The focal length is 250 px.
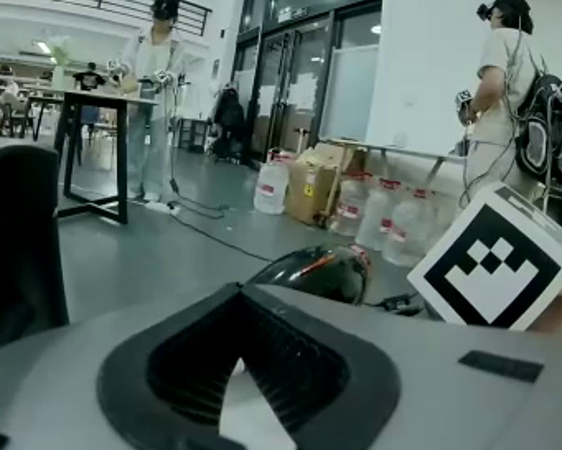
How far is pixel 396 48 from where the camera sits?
1.898m

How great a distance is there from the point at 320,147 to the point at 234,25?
3.945 metres

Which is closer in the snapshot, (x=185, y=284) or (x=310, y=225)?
(x=185, y=284)

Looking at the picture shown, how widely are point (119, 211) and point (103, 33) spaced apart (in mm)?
4996

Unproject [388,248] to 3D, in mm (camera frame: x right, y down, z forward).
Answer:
(747, 178, 1744)

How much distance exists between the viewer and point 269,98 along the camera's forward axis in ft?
12.380

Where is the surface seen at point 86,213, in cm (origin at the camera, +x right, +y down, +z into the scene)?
(-118.8, -1.2, 125.1)

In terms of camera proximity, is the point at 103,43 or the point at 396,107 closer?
the point at 396,107

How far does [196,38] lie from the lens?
172.44 inches

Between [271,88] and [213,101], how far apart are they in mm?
1560

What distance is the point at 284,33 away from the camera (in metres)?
3.248

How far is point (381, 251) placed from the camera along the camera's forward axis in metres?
1.860

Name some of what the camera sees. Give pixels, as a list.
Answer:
- dryer (317, 269)
- faucet (14, 229)

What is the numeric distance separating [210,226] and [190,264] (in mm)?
496

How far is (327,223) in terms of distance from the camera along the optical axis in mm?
2116

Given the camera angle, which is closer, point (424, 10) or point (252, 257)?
point (252, 257)

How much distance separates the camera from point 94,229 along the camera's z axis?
1.138m

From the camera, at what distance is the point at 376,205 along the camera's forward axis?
1.802m
